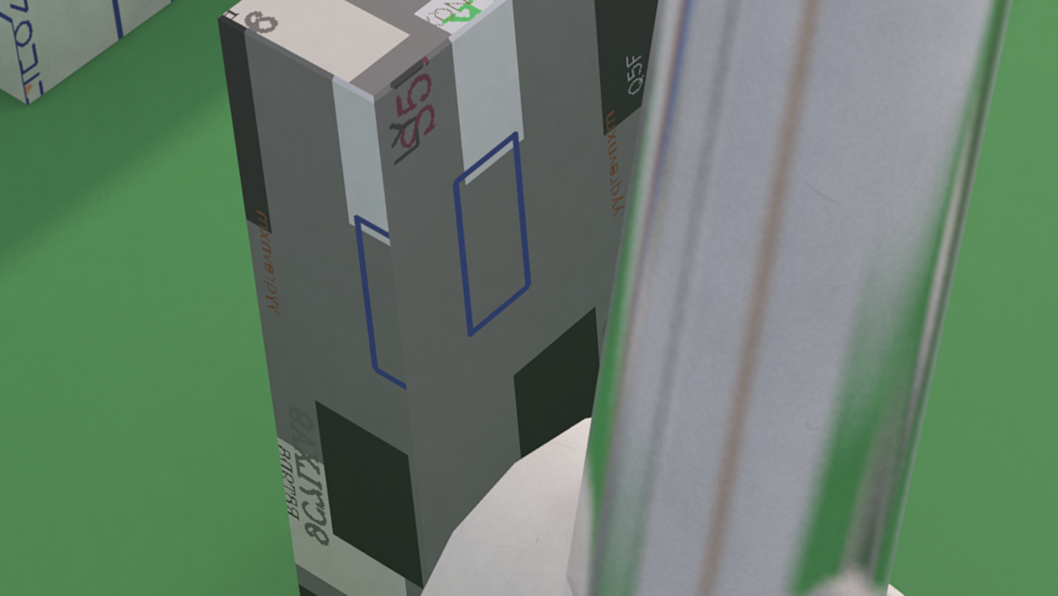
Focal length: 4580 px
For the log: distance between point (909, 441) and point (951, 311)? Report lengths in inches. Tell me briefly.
10.9 inches
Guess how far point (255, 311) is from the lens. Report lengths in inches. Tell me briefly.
I'd say 40.7 inches.
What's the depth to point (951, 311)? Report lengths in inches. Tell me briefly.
Close to 40.1 inches.
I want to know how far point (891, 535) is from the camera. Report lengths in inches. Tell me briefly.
Close to 29.7 inches.
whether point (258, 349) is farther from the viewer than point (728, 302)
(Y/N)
Y
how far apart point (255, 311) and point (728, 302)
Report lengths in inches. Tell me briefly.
Around 13.1 inches.
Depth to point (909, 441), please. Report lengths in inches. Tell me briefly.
It's roughly 29.3 inches from the lens.
